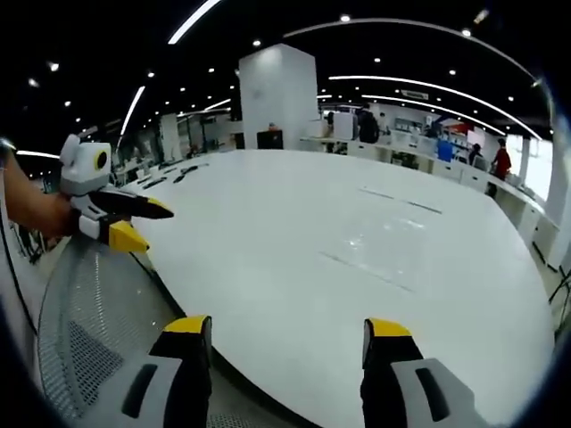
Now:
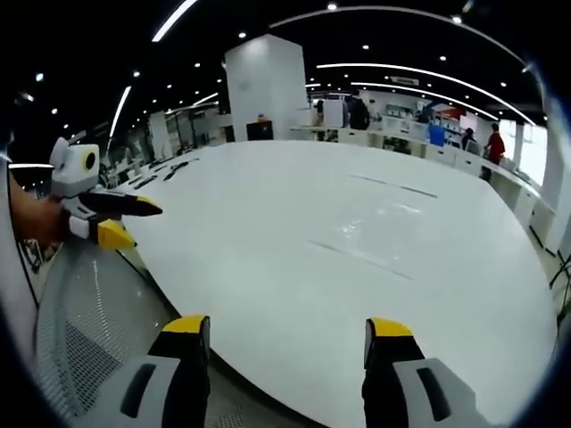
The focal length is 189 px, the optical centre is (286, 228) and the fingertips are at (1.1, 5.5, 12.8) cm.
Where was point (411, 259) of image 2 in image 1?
[414, 273]
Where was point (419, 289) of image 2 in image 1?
[421, 301]
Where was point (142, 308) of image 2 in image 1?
[147, 305]
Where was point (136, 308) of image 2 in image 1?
[141, 306]
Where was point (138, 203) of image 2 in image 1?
[149, 205]
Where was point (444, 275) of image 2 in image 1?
[446, 288]
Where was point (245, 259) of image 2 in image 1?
[254, 266]
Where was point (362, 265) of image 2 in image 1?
[367, 277]
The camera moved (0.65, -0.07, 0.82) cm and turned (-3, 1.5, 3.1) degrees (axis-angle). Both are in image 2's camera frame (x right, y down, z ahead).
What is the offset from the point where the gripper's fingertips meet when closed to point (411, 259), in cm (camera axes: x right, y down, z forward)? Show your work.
Match in image 1: (414, 273)
Lens distortion: too large to triangulate
Depth by eye: about 24.7 cm
Right of the camera: about 19.7 cm
Down from the camera: about 4.9 cm
Offset = (right, down, depth) - fingertips = (19.7, 4.9, 24.7) - (1.1, 5.5, 12.8) = (18.6, -0.6, 11.9) cm
If I closed now, would that point be between the fingertips? no
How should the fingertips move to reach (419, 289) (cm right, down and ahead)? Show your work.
Match in image 1: (421, 301)
Lens distortion: too large to triangulate
Depth by eye: about 20.0 cm
Right of the camera: about 18.2 cm
Down from the camera: about 8.3 cm
Offset = (right, down, depth) - fingertips = (18.2, 8.3, 20.0) - (1.1, 5.5, 12.8) = (17.1, 2.8, 7.2) cm
If I closed now, would that point be between the fingertips? no
